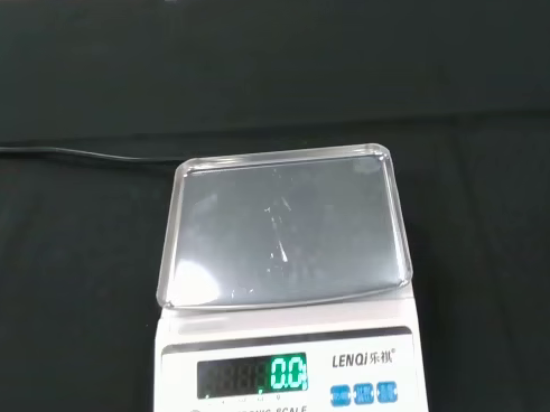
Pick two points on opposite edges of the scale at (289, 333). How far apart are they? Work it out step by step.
Actual span ≈ 18.0 cm
Opposite edges: (163, 309), (411, 288)
Span in pixels = sqrt((411 - 163)^2 + (309 - 288)^2) = 249 px
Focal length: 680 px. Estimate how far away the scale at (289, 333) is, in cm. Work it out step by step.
Depth = focal length * actual span / span in pixels = 680 * 18.0 / 249 = 49.2 cm
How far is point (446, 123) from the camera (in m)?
0.733
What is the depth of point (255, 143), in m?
0.720
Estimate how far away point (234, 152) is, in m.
0.712
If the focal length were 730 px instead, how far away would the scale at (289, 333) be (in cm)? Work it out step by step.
Depth = focal length * actual span / span in pixels = 730 * 18.0 / 249 = 52.8 cm
